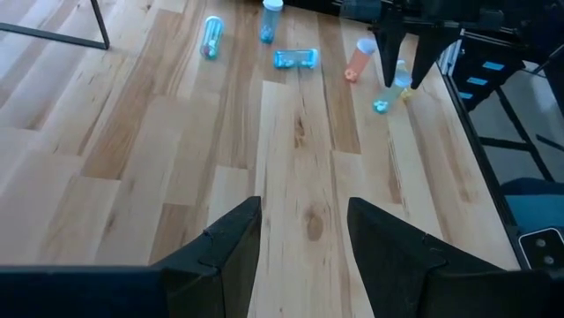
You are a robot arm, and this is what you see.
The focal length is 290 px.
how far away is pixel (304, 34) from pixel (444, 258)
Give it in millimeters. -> Straight line: 469 mm.
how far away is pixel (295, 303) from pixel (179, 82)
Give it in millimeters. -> Straight line: 285 mm.
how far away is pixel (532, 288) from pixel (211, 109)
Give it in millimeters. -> Straight line: 339 mm.
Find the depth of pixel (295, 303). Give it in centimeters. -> 25.4 cm from the camera.
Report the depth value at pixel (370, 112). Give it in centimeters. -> Depth: 40.7 cm.
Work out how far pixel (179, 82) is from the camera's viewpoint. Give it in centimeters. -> It's about 35.6 cm away.
